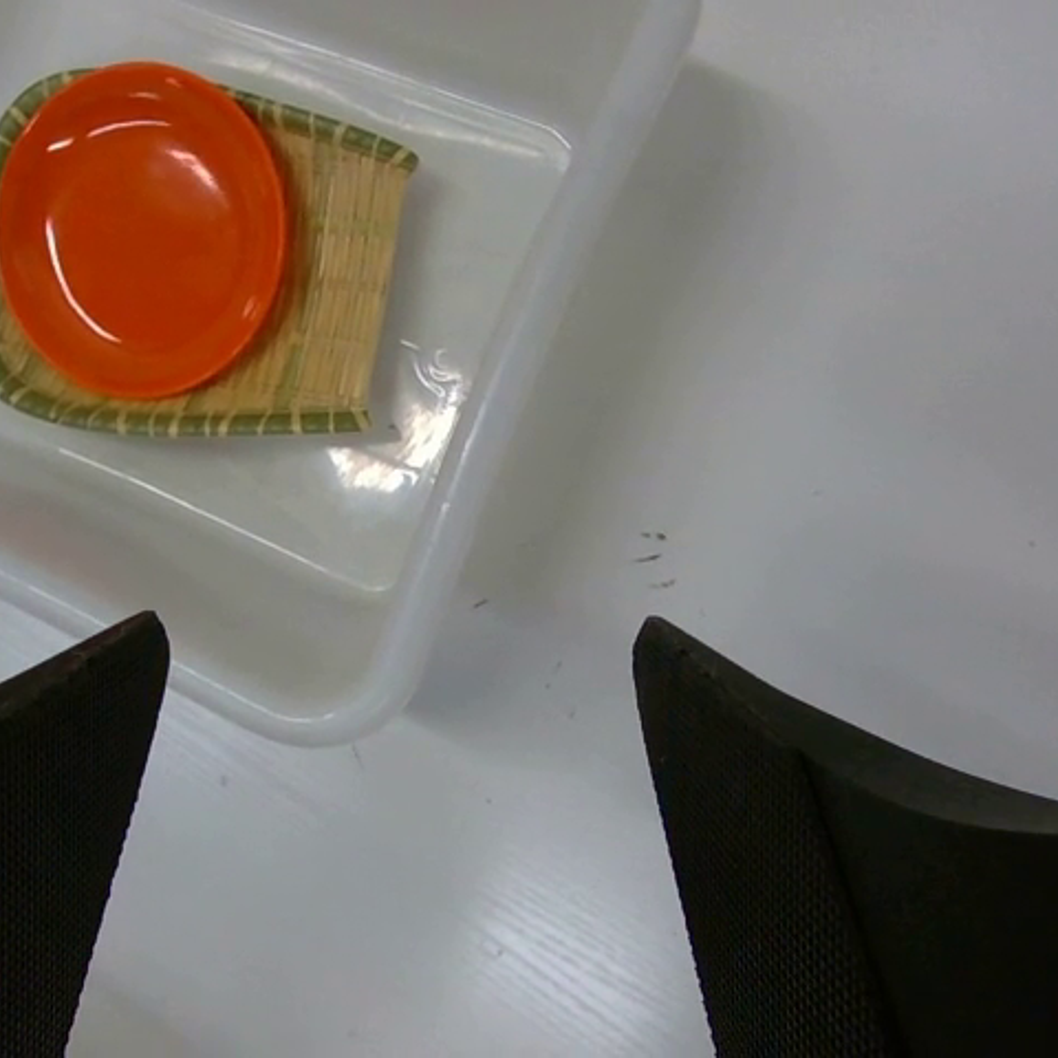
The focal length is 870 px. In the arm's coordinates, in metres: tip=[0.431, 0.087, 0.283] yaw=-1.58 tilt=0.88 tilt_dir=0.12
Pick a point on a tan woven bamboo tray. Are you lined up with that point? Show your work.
Tan woven bamboo tray: at (303, 380)
Spot straight below the gripper: (509, 565)
Gap right in the image: about -0.092 m
Gap up in the image: about 0.085 m
Image right, in the arm's axes = (cos(yaw), sin(yaw)) = (cos(-1.58), sin(-1.58)) = (-0.009, -1.000)
Image up, in the arm's axes = (-sin(yaw), cos(yaw)) = (1.000, -0.009)
Move = gap right * image right + gap up * image up = -0.092 * (-0.009, -1.000) + 0.085 * (1.000, -0.009) = (0.086, 0.091) m
Goal = tip + move = (0.431, 0.087) + (0.086, 0.091) = (0.517, 0.178) m
Distance to move = sqrt(0.086^2 + 0.091^2) = 0.125 m
Lined up (within 0.02 m)? 0.125 >= 0.02, so no
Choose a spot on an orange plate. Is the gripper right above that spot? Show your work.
Orange plate: at (139, 199)
Spot straight below the gripper: (509, 565)
Gap right in the image: about -0.171 m
Gap up in the image: about 0.171 m
Image right, in the arm's axes = (cos(yaw), sin(yaw)) = (cos(-1.58), sin(-1.58)) = (-0.009, -1.000)
Image up, in the arm's axes = (-sin(yaw), cos(yaw)) = (1.000, -0.009)
Move = gap right * image right + gap up * image up = -0.171 * (-0.009, -1.000) + 0.171 * (1.000, -0.009) = (0.173, 0.169) m
Goal = tip + move = (0.431, 0.087) + (0.173, 0.169) = (0.604, 0.256) m
Distance to move = sqrt(0.173^2 + 0.169^2) = 0.242 m
Lined up (within 0.02 m)? 0.242 >= 0.02, so no
